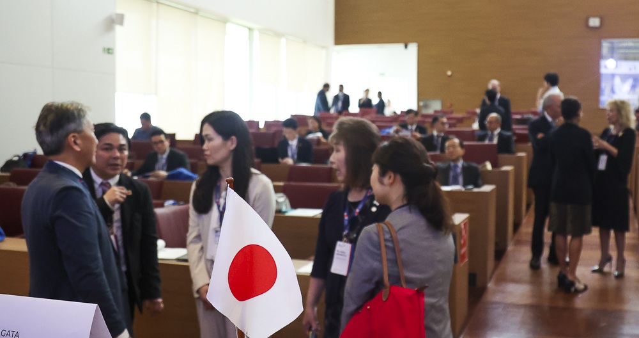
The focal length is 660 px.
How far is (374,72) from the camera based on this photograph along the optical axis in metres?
22.7

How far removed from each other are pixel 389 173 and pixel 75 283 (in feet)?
3.18

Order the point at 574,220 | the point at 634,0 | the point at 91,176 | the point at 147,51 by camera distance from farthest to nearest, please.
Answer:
the point at 634,0 → the point at 147,51 → the point at 574,220 → the point at 91,176

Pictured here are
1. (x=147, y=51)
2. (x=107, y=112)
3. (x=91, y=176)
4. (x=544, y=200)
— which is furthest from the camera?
(x=147, y=51)

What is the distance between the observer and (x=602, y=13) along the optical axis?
1733cm

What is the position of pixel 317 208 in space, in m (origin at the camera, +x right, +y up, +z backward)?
(-0.01, -0.31, -5.18)

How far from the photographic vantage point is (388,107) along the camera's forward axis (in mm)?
21406

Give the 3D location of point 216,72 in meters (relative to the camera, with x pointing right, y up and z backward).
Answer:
(-2.37, 2.24, -15.27)

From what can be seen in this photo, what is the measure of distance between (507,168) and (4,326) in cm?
604

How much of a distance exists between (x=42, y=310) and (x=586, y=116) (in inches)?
720

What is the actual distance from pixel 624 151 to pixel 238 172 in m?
3.69

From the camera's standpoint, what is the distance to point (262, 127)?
15.0 m

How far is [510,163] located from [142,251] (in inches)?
227

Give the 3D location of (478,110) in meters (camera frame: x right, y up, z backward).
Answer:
(4.03, 1.48, -16.73)

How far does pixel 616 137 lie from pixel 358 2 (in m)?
15.2

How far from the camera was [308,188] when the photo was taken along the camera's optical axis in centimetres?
524

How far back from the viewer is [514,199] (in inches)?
296

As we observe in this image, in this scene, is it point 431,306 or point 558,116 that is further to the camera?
point 558,116

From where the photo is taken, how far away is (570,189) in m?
4.82

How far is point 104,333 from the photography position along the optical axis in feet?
3.71

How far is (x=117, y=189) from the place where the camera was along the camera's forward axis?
93.4 inches

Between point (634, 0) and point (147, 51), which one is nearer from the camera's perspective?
point (147, 51)

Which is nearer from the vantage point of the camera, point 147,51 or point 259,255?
point 259,255
